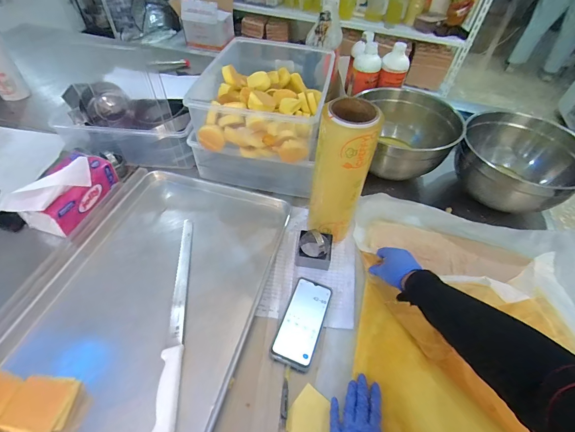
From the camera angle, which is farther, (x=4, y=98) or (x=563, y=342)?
(x=4, y=98)

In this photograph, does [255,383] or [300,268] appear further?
[300,268]

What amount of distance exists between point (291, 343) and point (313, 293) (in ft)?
0.349

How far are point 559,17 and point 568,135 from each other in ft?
5.187

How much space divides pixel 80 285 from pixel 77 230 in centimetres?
13.0

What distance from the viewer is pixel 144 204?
751 millimetres

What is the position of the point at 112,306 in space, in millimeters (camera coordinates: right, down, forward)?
(-374, 193, 655)

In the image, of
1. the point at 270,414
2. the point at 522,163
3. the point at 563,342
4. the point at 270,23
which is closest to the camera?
the point at 270,414

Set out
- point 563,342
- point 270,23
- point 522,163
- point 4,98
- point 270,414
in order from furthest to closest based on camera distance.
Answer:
point 270,23 > point 4,98 > point 522,163 > point 563,342 > point 270,414

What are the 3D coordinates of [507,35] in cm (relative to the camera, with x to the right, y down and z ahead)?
(141.0, -115.3, 196.1)

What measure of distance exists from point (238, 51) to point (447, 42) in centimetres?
122.1

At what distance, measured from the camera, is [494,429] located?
0.460 meters

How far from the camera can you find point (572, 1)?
157.7 centimetres

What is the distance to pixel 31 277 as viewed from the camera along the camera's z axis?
24.98 inches

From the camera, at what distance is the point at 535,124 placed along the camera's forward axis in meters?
0.746

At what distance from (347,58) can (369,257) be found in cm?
63.1

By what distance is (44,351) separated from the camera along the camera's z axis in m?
0.577

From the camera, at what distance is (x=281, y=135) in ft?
2.097

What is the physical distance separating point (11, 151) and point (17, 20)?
4.756 ft

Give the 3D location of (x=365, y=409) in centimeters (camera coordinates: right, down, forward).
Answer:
(12.0, 29.6, 47.0)

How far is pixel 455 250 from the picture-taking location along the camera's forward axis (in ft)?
2.165

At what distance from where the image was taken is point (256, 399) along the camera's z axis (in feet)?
1.641
